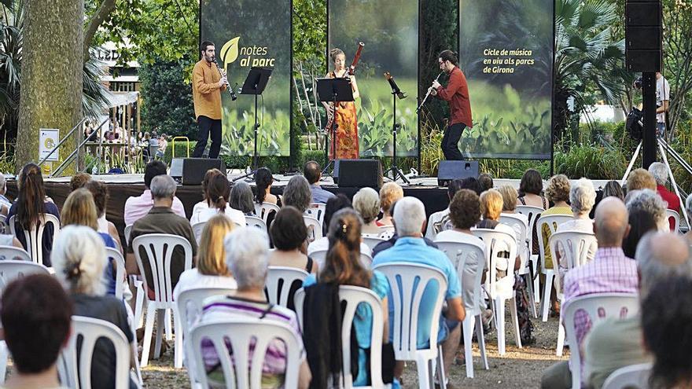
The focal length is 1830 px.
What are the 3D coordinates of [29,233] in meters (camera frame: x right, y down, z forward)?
(-2.25, 0.28, 13.01)

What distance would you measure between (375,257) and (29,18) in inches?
727

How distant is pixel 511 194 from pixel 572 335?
20.8ft

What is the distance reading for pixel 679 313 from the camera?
467cm

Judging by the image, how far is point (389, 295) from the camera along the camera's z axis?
910cm

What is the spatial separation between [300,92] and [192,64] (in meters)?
22.2

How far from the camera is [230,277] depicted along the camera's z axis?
8.38m

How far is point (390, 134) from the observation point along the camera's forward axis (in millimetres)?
24640

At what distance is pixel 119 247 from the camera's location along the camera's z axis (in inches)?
440

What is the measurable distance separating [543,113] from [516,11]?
1.37 meters

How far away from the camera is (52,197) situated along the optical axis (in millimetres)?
20937

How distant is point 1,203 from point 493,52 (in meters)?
10.6

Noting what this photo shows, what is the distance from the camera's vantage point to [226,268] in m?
8.32

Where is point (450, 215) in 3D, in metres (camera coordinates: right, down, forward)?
(0.63, 0.13, 11.05)

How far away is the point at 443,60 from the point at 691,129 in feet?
36.8

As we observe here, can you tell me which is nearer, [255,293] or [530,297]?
[255,293]

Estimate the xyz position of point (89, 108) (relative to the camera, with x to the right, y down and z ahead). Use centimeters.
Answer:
(-506, -170, 3599)

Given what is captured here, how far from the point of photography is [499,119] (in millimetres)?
23854

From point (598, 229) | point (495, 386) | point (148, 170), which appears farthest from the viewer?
point (148, 170)

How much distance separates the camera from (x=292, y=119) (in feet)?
81.2

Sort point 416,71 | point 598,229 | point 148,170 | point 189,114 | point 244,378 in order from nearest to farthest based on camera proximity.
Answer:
point 244,378 → point 598,229 → point 148,170 → point 416,71 → point 189,114

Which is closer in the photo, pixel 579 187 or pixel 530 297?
pixel 579 187

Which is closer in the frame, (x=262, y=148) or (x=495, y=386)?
(x=495, y=386)
